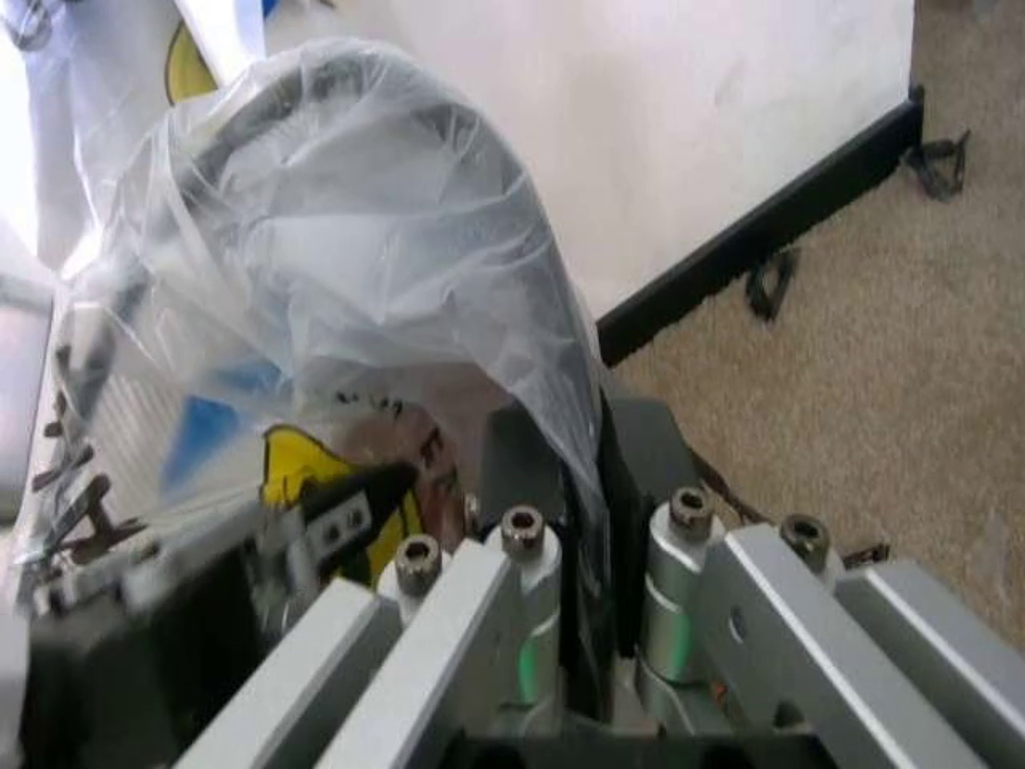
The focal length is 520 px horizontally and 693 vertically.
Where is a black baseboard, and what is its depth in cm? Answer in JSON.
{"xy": [753, 225], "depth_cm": 52.1}
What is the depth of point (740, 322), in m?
0.517
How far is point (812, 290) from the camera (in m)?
0.500
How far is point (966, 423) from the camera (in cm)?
38.6
